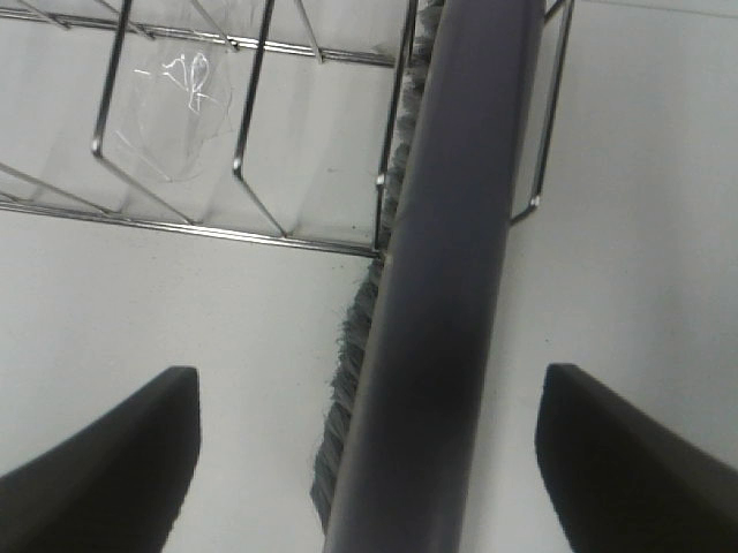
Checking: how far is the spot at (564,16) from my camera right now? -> 9.9 in
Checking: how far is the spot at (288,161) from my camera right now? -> 9.9 in
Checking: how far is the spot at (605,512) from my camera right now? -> 3.6 in
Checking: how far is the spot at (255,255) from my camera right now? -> 9.8 in
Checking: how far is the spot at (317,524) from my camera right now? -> 9.5 in
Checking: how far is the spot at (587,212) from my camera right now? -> 9.8 in
